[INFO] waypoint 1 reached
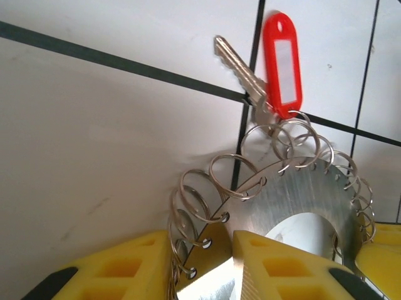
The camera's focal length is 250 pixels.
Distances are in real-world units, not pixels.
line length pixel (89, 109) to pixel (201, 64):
5cm
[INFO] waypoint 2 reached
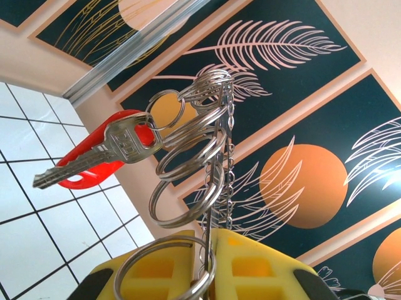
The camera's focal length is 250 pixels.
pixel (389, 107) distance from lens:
63cm
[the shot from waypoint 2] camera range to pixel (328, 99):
65cm
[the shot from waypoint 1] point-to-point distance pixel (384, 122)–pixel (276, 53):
13cm
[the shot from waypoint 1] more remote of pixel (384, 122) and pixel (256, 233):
pixel (384, 122)
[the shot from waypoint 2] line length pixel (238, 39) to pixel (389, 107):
43cm
